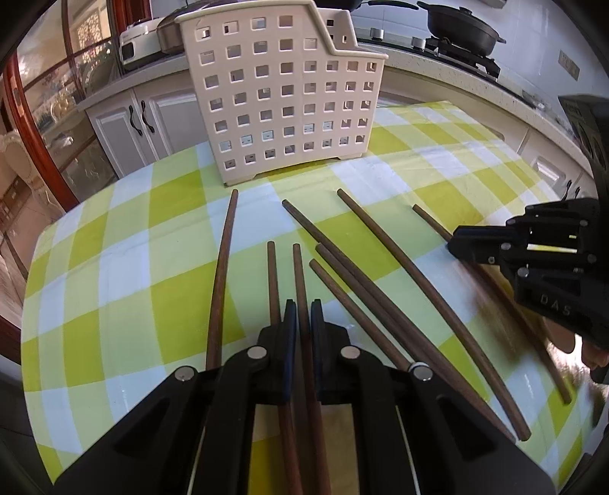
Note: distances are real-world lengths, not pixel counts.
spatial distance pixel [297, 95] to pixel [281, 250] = 113 millimetres
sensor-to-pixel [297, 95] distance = 144 millimetres
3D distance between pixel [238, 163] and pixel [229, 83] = 69 millimetres
